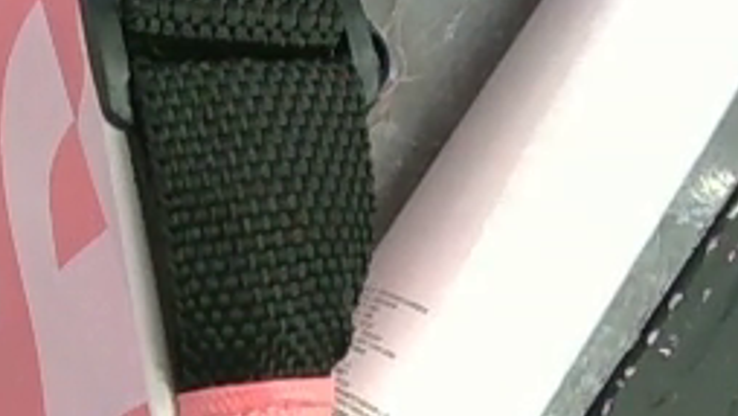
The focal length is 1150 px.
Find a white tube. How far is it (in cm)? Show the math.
Position in the image: (524, 231)
Opposite edges: (543, 4), (721, 113)
Span in the image = √((721 − 543)² + (113 − 4)²) = 209 px
Actual span ≈ 6.1 cm
Depth = focal length × actual span / span in the image = 1150 × 6.1 / 209 = 33.6 cm
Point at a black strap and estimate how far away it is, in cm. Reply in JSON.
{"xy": [239, 36], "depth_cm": 10.4}
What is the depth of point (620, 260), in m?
0.318
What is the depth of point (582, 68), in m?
0.322
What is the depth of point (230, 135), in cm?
10.1
